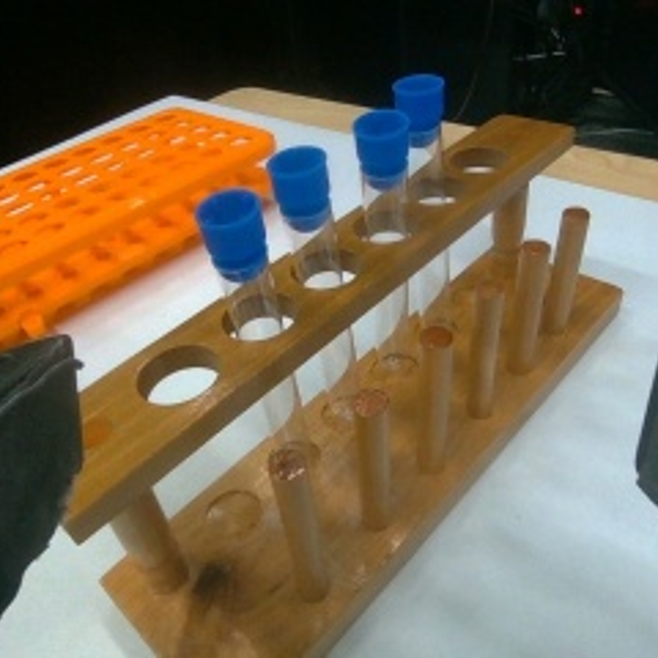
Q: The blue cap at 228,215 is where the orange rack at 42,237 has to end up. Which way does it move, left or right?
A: right
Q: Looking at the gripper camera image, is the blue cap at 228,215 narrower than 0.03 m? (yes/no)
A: yes
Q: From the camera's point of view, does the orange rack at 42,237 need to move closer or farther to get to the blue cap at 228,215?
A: closer
